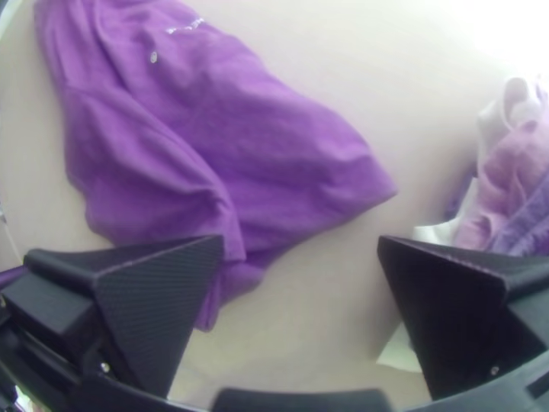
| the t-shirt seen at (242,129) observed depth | 6 in |
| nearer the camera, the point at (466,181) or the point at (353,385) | The point at (466,181) |
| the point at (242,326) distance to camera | 9 in |
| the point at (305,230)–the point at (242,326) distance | 5 in |
